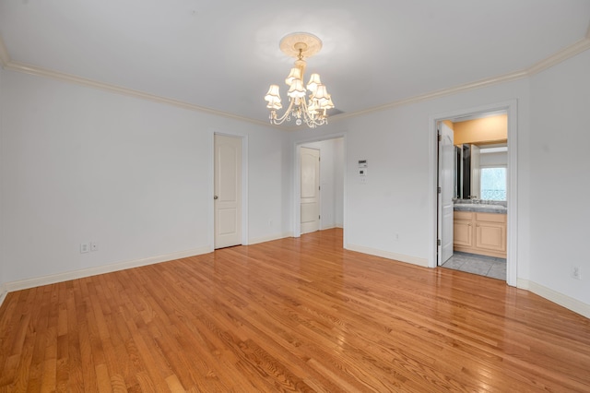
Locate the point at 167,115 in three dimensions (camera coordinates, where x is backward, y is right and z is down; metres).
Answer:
(-4.05, -2.05, -1.30)

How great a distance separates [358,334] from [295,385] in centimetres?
74

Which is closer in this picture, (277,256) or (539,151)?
(539,151)

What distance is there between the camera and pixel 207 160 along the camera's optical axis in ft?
14.9

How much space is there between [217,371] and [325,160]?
6049 mm

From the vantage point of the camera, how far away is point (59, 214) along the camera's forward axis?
3146mm

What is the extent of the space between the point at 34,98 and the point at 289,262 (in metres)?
3.88

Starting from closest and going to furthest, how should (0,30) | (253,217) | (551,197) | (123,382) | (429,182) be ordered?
(123,382) → (0,30) → (551,197) → (429,182) → (253,217)

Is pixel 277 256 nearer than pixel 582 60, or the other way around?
pixel 582 60

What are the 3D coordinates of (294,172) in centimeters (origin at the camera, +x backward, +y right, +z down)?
(-593, -1, -58)

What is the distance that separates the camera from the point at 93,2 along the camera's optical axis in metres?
1.90

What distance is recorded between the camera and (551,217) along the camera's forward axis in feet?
8.94

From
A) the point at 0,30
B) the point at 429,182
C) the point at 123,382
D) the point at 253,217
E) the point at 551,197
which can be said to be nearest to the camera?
the point at 123,382

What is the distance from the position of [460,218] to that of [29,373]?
18.6 feet

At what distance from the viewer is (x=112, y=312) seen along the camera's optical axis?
7.98 ft

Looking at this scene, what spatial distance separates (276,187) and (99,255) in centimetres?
335

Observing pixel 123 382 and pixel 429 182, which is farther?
pixel 429 182

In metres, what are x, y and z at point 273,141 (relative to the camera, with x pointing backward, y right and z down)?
(-5.66, -0.49, -1.23)

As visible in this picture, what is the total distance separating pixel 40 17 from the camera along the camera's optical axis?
82.3 inches

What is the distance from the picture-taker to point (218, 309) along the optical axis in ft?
8.18

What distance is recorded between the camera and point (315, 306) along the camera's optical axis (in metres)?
2.55

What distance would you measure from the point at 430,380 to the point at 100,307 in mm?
2960

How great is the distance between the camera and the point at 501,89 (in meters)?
3.15
